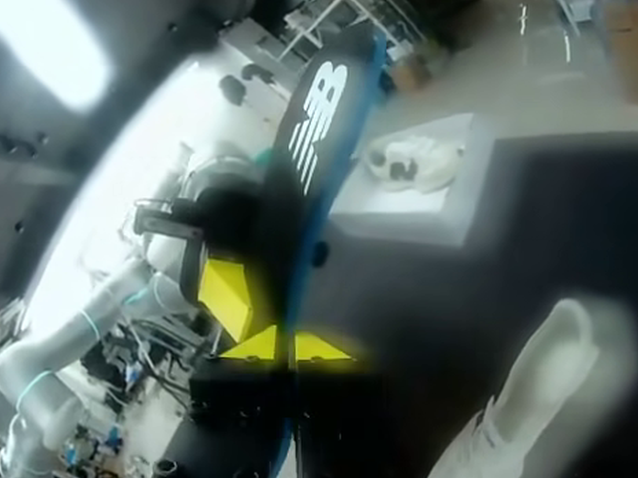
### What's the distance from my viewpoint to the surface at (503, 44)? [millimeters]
2034 mm from the camera.

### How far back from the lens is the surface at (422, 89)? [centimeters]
287.1 cm or so.

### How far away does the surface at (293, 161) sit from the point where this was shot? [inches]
Its depth is about 4.6 in.

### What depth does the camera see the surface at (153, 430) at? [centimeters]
Maybe 264.0 cm.

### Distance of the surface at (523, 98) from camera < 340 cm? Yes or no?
yes

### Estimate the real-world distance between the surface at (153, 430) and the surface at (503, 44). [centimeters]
It comes to 598.7 cm.

